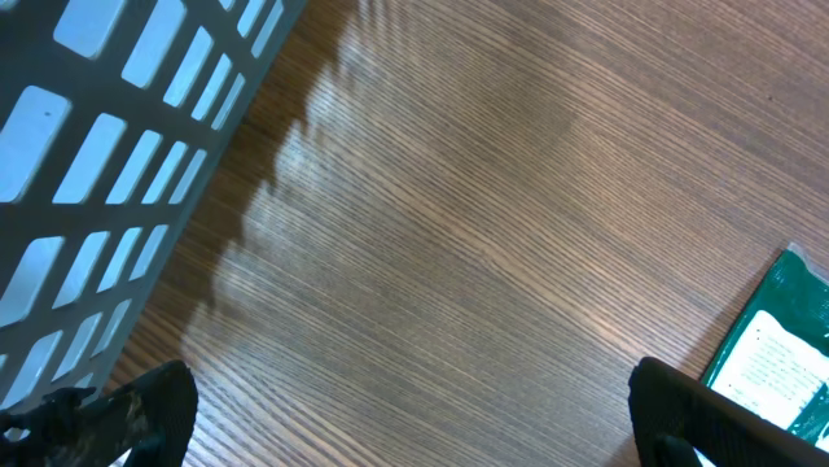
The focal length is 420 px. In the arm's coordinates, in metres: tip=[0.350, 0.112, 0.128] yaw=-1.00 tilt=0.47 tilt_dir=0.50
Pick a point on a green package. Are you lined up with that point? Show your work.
Green package: pixel (767, 371)
Spot straight below the gripper: (405, 297)
Gap right in the image: about 0.216 m
Gap up in the image: about -0.045 m
Image right, in the arm's axes = (cos(yaw), sin(yaw)) = (cos(-1.00), sin(-1.00)) = (0.540, -0.841)
Image up, in the arm's axes = (-sin(yaw), cos(yaw)) = (0.841, 0.540)
Move = gap right * image right + gap up * image up = 0.216 * (0.540, -0.841) + (-0.045) * (0.841, 0.540) = (0.079, -0.206) m
New position = tip + move = (0.350, 0.112) + (0.079, -0.206) = (0.429, -0.094) m
Distance to move = sqrt(0.079^2 + (-0.206)^2) = 0.221 m
Lined up (within 0.02 m)? 0.221 >= 0.02, so no
